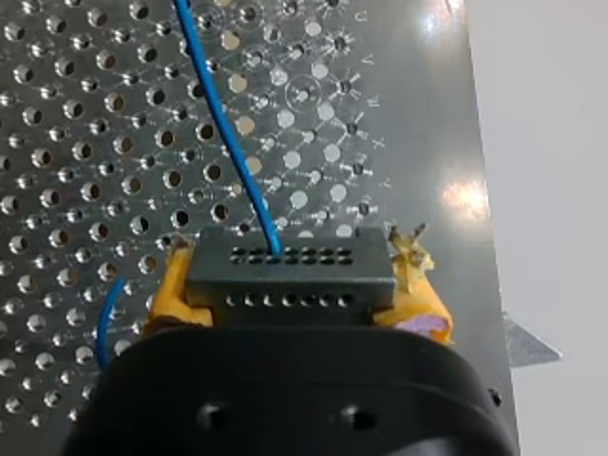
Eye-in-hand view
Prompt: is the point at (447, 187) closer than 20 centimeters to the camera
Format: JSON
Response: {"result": false}

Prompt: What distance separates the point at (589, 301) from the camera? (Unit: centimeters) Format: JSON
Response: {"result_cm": 30.9}

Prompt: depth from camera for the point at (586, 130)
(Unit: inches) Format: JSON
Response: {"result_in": 11.8}

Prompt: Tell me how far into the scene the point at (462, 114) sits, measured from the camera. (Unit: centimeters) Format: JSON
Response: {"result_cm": 29.1}

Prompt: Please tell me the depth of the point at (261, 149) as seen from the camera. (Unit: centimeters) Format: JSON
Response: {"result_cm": 28.8}

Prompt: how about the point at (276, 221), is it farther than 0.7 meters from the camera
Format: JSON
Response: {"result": false}

